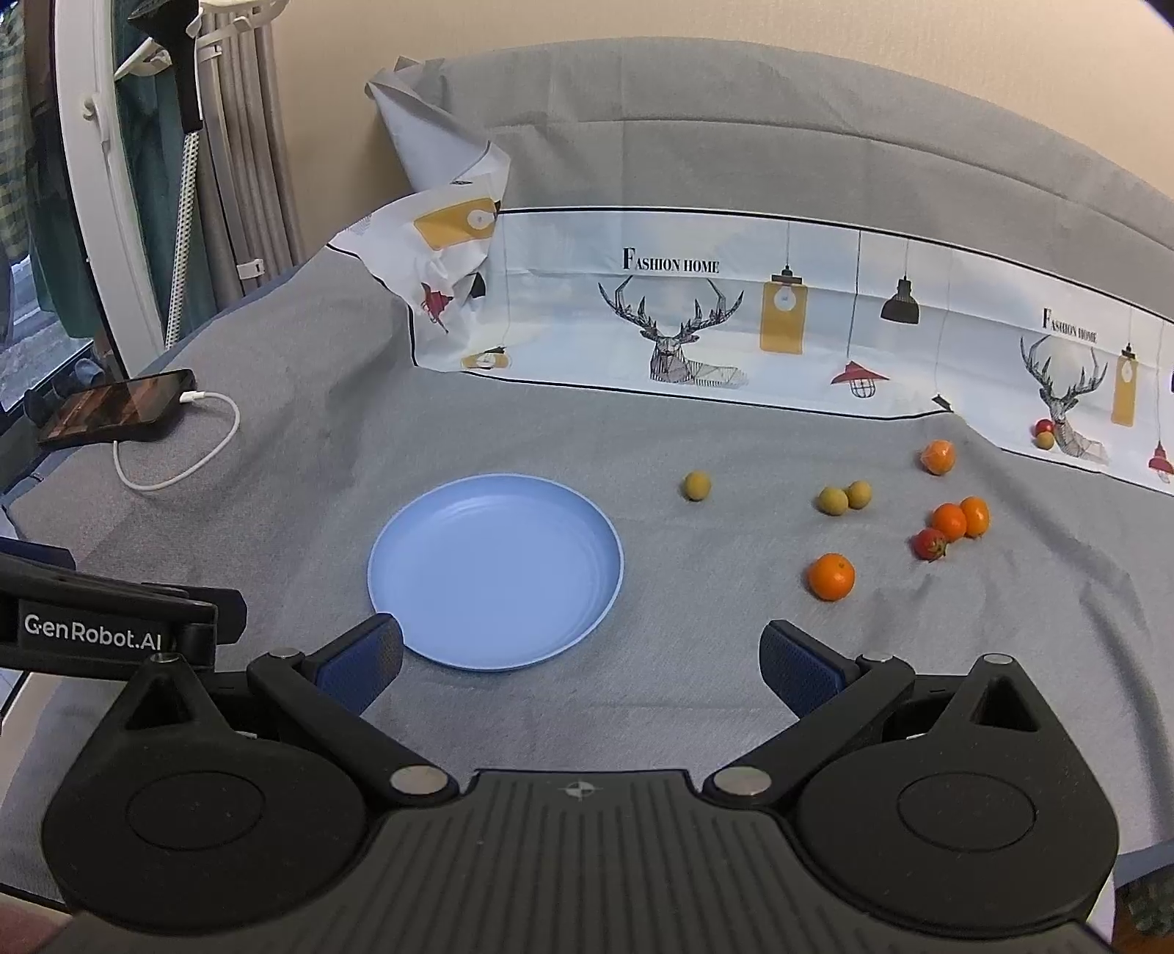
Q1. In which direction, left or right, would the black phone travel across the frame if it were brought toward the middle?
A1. right

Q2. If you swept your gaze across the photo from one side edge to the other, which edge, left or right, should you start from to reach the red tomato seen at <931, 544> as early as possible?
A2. right

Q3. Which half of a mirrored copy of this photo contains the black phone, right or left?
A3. right

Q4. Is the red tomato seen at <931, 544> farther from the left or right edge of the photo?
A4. left

